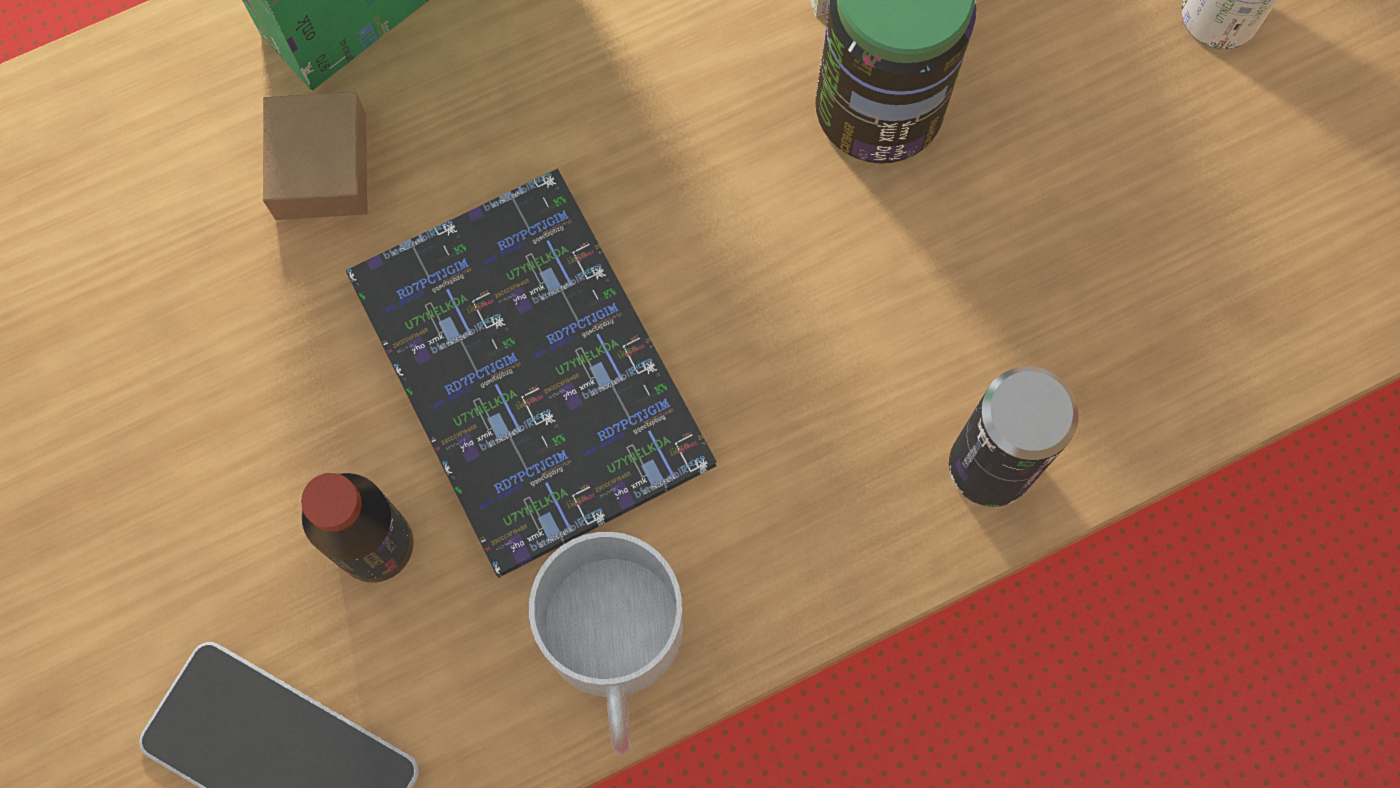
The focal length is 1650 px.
Can you estimate how wide the box at (314,156) actually is? Answer: The breadth of the box at (314,156) is about 0.065 metres.
How wide must the gripper open to fit around the mug at (608,619)? Answer: The real width of the mug at (608,619) is roughly 0.088 metres.
distance the bottle at (356,526) and the box at (314,156) Answer: The box at (314,156) lies at a distance from the bottle at (356,526) of about 0.271 metres.
Is the bottle at (356,526) or the box at (314,156) the nearer one? Answer: Out of the bottle at (356,526) and the box at (314,156), closest to the camera is the bottle.
